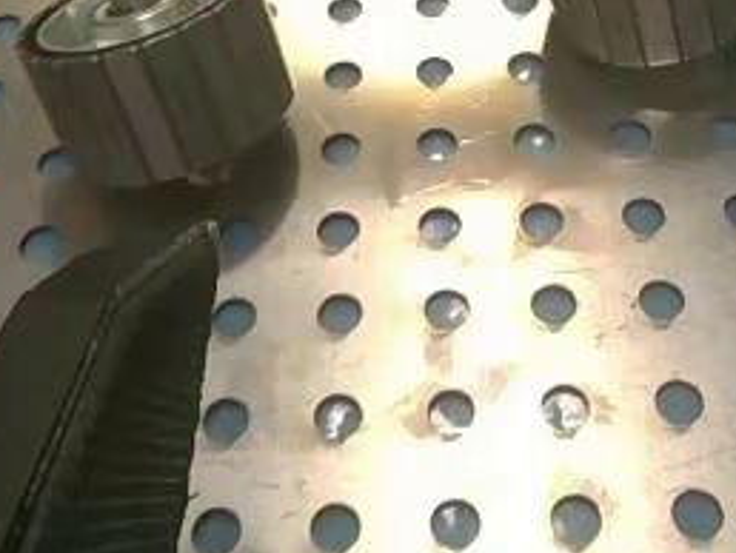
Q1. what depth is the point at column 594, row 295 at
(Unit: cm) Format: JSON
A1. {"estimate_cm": 16.0}

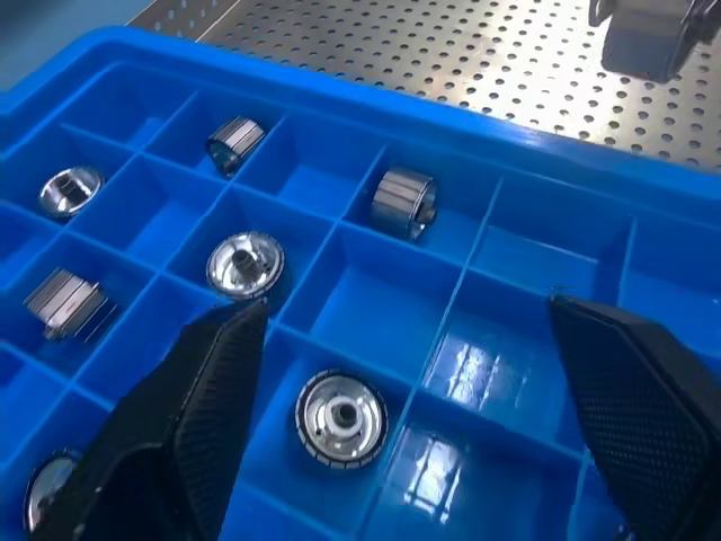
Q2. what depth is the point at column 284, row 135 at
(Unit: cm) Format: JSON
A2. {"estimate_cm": 22.3}

